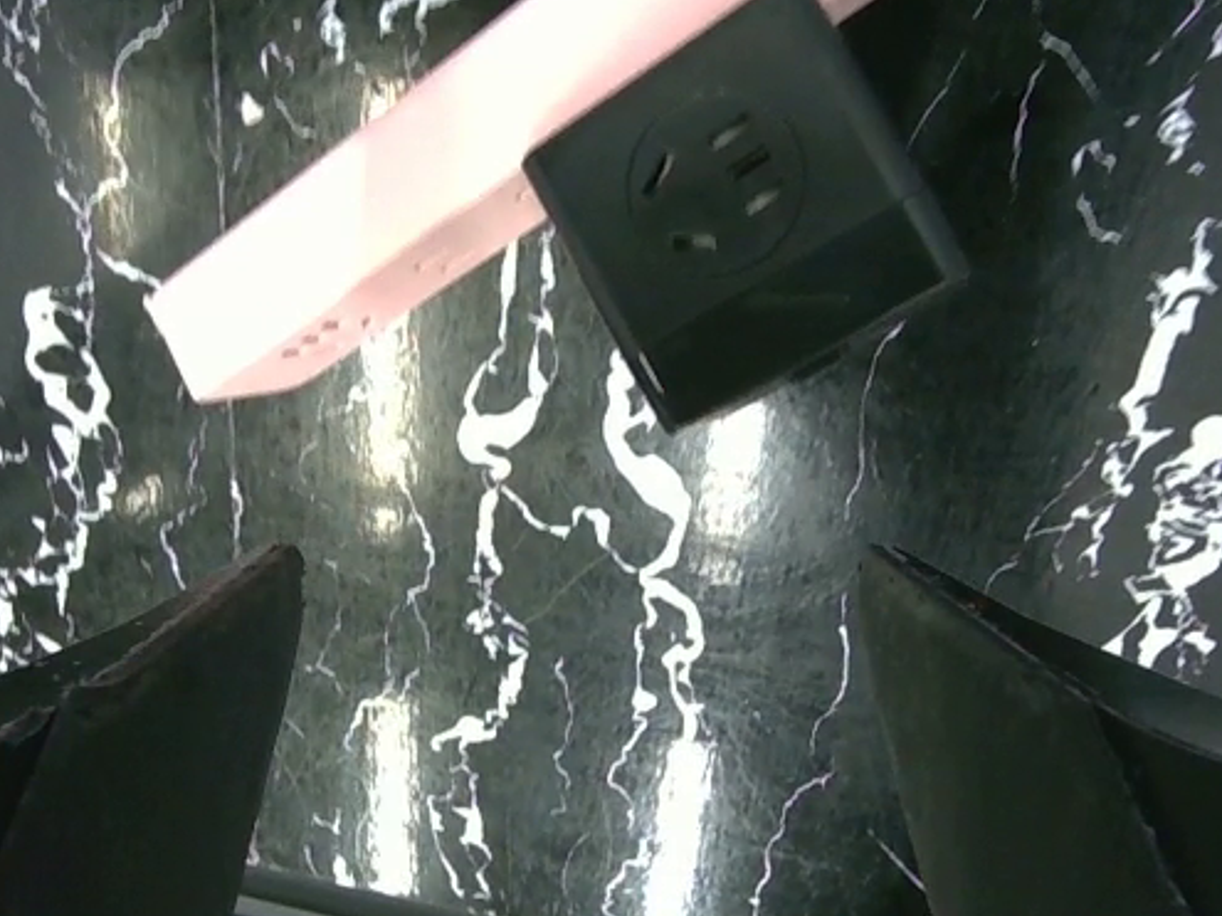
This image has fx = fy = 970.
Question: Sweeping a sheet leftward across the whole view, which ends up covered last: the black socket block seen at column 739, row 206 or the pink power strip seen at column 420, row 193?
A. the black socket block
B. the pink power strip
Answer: B.

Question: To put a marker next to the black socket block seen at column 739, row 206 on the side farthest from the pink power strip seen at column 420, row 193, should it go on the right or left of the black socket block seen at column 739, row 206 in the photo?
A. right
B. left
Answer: A.

